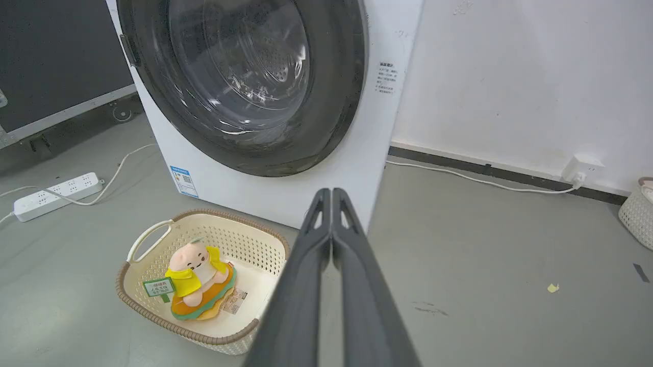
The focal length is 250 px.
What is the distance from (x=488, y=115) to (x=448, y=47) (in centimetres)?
28.0

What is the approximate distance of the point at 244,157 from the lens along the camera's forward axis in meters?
0.548

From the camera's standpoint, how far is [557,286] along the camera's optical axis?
63.7cm

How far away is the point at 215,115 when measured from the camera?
559mm

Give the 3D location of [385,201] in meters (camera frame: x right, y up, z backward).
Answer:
(0.210, -0.073, -0.871)

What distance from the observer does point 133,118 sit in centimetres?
128.2

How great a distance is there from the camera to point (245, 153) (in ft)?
1.776

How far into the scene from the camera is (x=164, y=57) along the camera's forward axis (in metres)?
0.505

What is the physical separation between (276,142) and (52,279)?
680 mm

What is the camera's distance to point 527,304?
601 mm

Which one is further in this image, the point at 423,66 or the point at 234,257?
the point at 423,66

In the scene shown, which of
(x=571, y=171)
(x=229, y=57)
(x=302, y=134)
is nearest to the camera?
(x=302, y=134)

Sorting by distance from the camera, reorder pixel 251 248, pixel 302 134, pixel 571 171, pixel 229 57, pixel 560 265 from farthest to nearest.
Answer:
pixel 571 171
pixel 560 265
pixel 251 248
pixel 229 57
pixel 302 134

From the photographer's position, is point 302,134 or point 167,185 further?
point 167,185

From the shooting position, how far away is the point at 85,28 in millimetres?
930

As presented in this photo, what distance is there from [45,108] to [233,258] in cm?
96.7

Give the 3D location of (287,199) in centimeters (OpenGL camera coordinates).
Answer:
(-9.8, -4.7, -64.8)

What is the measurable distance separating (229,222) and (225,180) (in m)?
0.147

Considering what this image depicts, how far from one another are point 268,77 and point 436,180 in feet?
2.458

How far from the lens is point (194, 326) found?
51.9cm

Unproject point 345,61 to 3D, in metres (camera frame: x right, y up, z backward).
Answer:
(0.029, 0.175, -0.365)

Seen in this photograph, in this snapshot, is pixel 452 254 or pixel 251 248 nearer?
pixel 251 248

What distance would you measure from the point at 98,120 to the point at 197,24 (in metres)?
1.188
